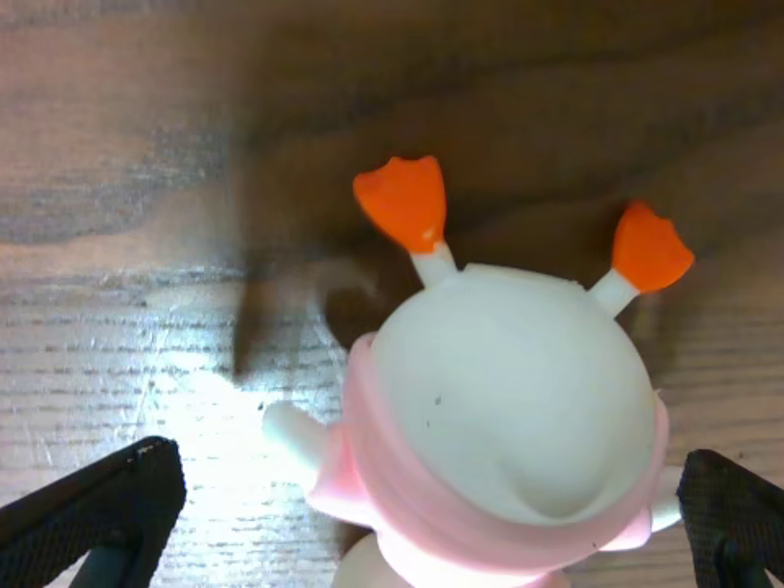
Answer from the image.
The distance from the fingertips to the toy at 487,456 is 2.5 cm.
